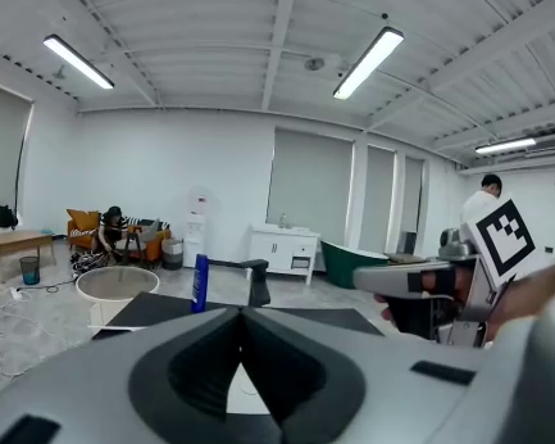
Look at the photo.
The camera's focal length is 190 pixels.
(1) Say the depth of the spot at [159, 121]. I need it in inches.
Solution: About 103.8 inches from the camera.
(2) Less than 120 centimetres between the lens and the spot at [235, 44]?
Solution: No.
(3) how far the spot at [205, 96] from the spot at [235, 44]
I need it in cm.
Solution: About 129.9 centimetres apart.
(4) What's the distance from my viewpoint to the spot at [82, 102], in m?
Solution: Its depth is about 2.078 metres.
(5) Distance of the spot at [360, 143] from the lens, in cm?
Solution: The depth is 339.8 centimetres.
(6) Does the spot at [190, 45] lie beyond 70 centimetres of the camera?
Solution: Yes.
